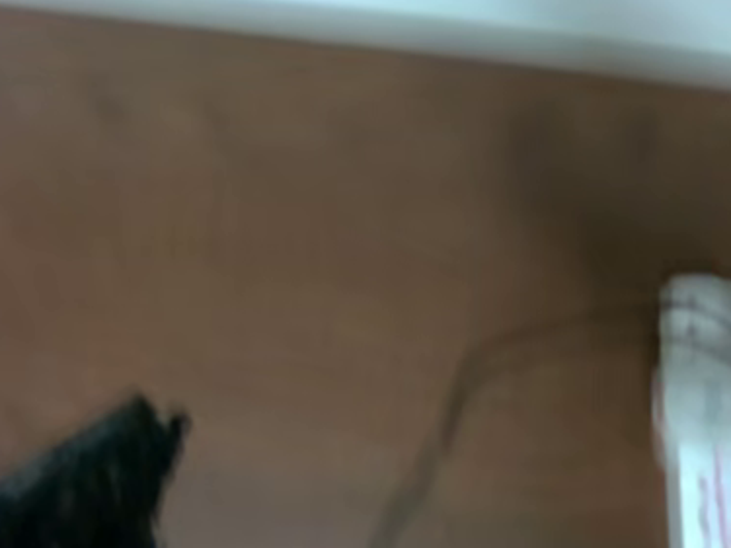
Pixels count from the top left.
Determine whether the socket at <718, 426> is positioned to the right of the gripper in the frame. Write 1 for yes and 0 for no.
1
Please tell me the depth of the socket at <718, 426> as seen from the camera. [centimetres]
34.6
